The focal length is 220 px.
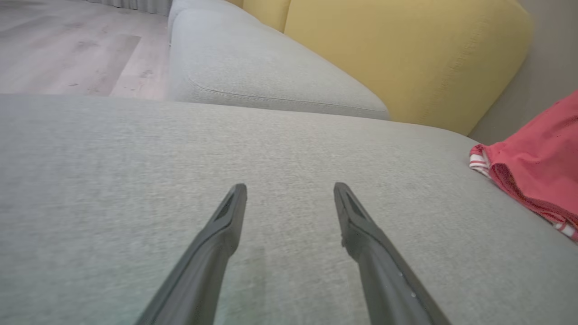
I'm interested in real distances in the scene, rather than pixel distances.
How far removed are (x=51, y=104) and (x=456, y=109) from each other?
818 millimetres

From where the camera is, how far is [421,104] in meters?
0.609

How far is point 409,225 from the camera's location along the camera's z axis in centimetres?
15.9

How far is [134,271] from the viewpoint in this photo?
0.092m

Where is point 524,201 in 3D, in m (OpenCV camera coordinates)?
(0.279, 0.034, 0.249)

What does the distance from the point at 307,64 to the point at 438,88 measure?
35.5cm

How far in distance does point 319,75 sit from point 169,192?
529 millimetres

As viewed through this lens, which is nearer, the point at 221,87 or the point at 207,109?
the point at 207,109

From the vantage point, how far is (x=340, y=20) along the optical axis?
87.8 cm

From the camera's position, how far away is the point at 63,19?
5.239 feet

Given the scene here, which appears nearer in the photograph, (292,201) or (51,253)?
(51,253)

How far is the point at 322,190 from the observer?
16.4cm

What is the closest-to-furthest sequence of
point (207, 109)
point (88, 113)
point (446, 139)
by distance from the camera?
point (88, 113) → point (207, 109) → point (446, 139)

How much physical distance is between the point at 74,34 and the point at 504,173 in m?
2.266

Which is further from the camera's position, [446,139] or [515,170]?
[446,139]

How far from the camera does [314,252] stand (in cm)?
12.2

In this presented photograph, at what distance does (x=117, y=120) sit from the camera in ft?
0.597

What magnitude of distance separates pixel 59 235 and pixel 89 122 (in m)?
0.116

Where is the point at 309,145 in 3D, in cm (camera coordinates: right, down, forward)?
(2.0, -2.7, 21.9)

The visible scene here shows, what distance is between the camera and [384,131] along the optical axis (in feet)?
1.069

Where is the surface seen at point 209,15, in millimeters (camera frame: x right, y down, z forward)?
(-338, -666, 911)

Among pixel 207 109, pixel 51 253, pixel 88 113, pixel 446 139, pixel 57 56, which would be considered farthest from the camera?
pixel 57 56

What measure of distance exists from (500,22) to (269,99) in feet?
1.888
